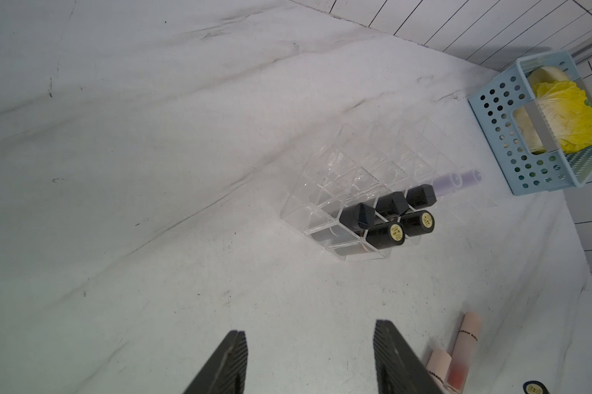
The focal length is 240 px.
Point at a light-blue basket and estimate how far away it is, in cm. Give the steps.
Pixel: (551, 171)
Edge pixels: (514, 64), (572, 186)
Size in pixels = √((572 - 514)² + (186 - 64)²) = 135 px
True size ≈ 19.4 cm
Distance = focal length · true size / size in pixels = 240 · 19.4 / 135 = 34.5 cm
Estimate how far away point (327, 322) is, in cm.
22.8
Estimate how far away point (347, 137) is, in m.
0.295
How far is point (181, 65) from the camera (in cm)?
22.7
